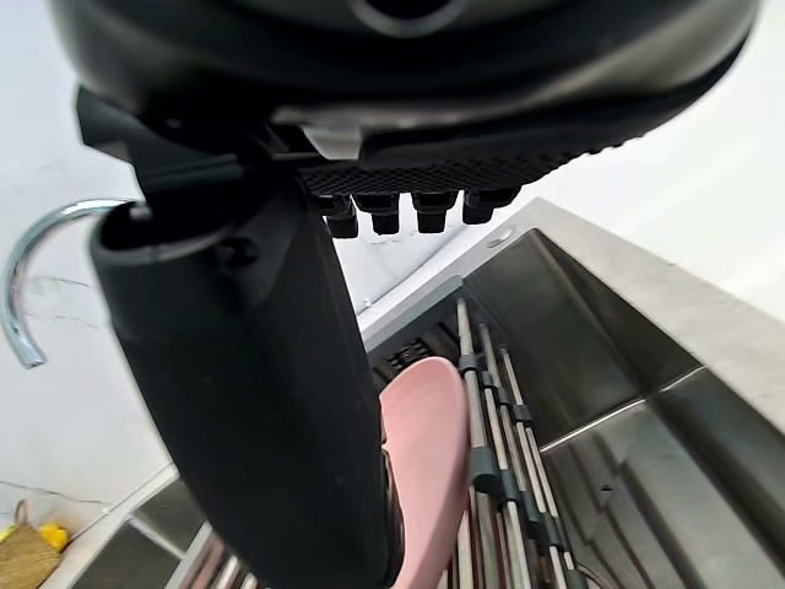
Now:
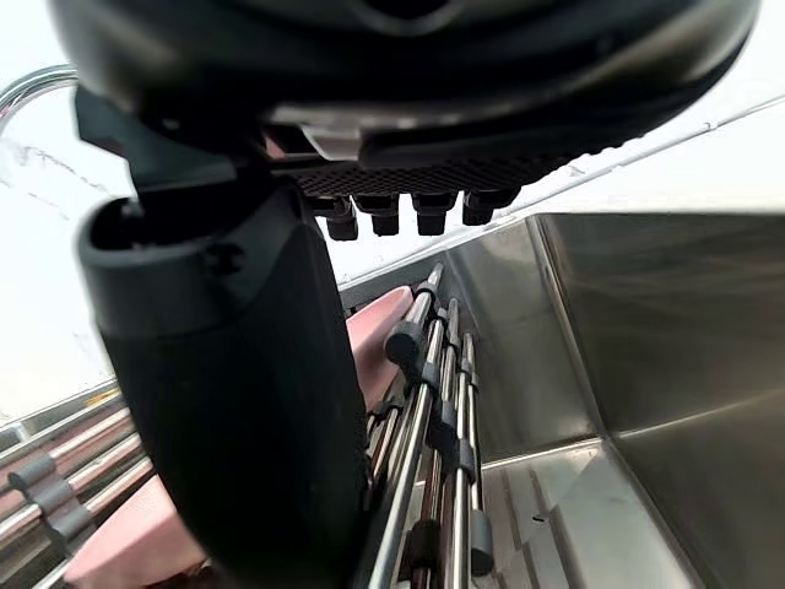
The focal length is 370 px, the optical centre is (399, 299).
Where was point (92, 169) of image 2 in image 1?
hidden
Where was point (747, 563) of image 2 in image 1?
out of view
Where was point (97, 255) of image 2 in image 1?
on the gripper
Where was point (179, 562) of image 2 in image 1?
out of view
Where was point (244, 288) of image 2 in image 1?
on the gripper
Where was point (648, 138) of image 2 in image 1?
hidden
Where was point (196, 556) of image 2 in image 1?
out of view
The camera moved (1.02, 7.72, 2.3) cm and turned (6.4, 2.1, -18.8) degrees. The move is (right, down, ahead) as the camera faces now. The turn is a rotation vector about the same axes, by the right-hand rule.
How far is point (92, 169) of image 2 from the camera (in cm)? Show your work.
Match in image 1: hidden, so can't triangulate
Depth ≈ 50.4 cm
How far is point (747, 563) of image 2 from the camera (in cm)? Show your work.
Match in image 1: out of view, so can't triangulate
Depth ≈ 17.9 cm
